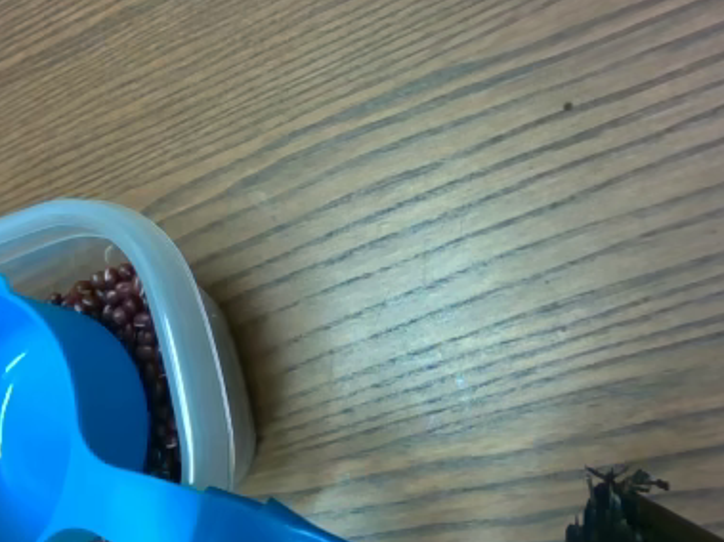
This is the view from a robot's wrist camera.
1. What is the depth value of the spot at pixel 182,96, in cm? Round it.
That's 25 centimeters.
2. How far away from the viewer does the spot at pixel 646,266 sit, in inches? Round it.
Looks like 8 inches.
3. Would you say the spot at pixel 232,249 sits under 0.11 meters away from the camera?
no
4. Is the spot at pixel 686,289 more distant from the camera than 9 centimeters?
yes
